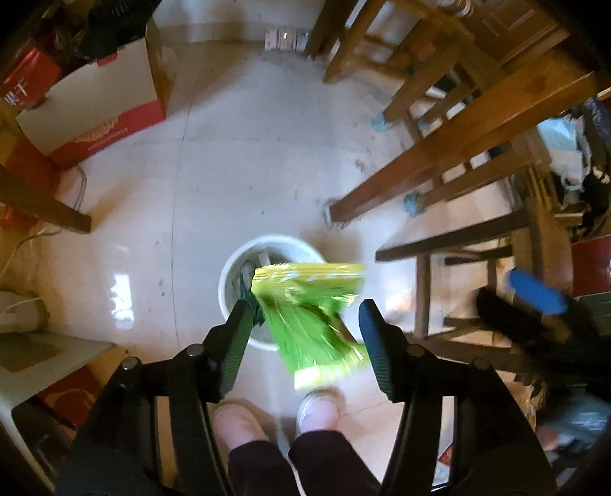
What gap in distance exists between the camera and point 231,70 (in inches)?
22.79

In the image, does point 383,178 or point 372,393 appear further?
point 372,393

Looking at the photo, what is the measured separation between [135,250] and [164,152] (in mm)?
257

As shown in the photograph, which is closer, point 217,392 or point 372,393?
point 217,392

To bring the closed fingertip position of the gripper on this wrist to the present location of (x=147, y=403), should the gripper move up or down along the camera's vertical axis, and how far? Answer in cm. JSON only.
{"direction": "down", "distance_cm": 1.9}

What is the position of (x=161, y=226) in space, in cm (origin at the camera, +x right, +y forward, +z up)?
(-33.2, 46.5, 4.4)

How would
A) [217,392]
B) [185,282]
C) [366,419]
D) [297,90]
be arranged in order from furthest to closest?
1. [297,90]
2. [366,419]
3. [185,282]
4. [217,392]

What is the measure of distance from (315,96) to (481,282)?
94.0 cm

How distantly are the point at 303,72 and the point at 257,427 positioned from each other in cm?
106.2

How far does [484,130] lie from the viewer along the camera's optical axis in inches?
6.59

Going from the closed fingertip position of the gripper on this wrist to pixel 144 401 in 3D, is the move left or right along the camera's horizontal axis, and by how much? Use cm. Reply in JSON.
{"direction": "left", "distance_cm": 5.3}

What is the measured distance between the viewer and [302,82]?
64.4cm

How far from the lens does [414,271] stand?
0.65m

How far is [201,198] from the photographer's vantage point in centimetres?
50.3

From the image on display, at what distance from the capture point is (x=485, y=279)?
2.509ft

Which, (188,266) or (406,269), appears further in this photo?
(406,269)

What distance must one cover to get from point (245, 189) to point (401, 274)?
0.48 m

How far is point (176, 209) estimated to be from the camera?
0.48 m

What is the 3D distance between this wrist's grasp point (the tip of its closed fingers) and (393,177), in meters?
0.29

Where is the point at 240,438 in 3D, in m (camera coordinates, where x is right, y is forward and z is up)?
(-0.143, 0.367, -0.421)

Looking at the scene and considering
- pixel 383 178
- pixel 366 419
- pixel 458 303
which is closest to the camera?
pixel 383 178

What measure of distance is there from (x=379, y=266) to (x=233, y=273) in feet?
1.32

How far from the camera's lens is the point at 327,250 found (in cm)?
57.4

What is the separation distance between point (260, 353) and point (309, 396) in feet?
0.56

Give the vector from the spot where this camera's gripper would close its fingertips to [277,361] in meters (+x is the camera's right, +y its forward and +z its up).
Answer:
(-0.064, 0.364, -0.234)

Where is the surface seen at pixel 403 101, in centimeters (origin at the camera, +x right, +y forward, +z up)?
(28.4, 54.1, 41.8)

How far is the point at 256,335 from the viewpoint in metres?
0.35
